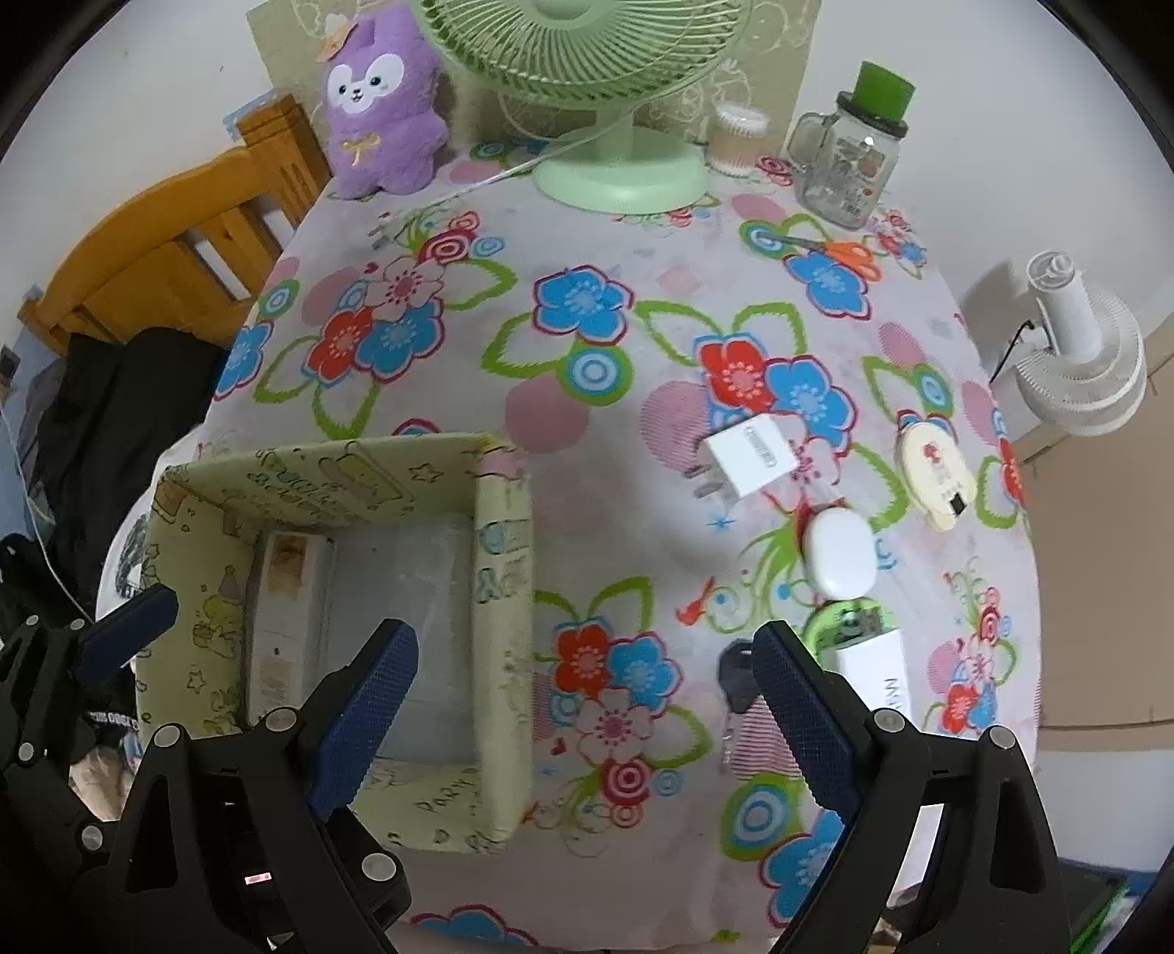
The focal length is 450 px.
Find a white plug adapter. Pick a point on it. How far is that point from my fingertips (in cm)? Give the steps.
Where the fingertips would meet: at (587, 627), depth ≈ 12.9 cm
White plug adapter: at (748, 461), depth ≈ 23.9 cm
Ahead = object depth − fingertip depth = 23.9 − 12.9 = 11.0 cm
Right of the fingertips ≈ 9.0 cm
Down from the fingertips ≈ -5.9 cm
Total distance = √(ahead² + right² + down²) = √(11.0² + 9.0² + (-5.9)²) = 15.4 cm
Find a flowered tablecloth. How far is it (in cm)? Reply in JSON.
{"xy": [587, 243], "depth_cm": 32.9}
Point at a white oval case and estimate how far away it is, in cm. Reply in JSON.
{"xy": [841, 553], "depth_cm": 23.0}
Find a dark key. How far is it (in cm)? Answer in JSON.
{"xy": [736, 678], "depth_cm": 22.5}
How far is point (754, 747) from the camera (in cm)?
21.2
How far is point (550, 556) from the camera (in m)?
0.25
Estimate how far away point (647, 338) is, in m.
0.29
